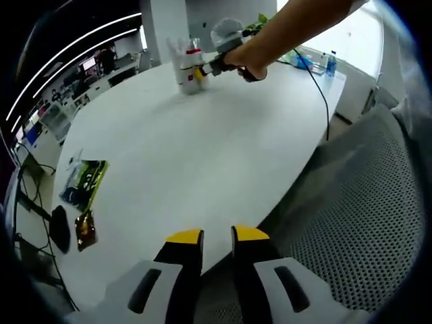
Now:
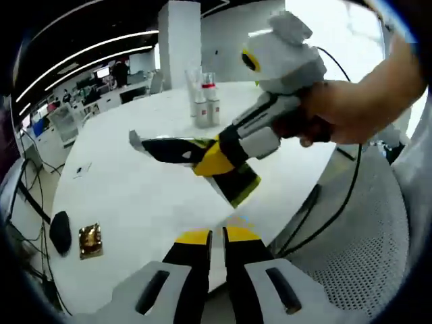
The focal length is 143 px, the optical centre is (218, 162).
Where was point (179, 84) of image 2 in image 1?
[168, 58]
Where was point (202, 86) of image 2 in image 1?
[187, 52]
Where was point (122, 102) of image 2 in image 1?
[111, 85]
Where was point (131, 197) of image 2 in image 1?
[121, 173]
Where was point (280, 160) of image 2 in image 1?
[276, 119]
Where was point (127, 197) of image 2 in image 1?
[117, 174]
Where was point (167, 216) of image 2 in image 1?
[155, 187]
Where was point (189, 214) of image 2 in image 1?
[178, 182]
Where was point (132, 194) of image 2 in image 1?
[121, 170]
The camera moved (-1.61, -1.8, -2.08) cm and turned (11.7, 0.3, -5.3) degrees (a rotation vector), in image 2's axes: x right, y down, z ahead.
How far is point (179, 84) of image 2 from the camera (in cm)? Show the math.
Match in image 1: (168, 58)
Lens distortion: too large to triangulate
Estimated depth ≈ 250.5 cm
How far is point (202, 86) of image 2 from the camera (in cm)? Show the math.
Match in image 1: (187, 52)
Lens distortion: too large to triangulate
Estimated depth ≈ 38.6 cm
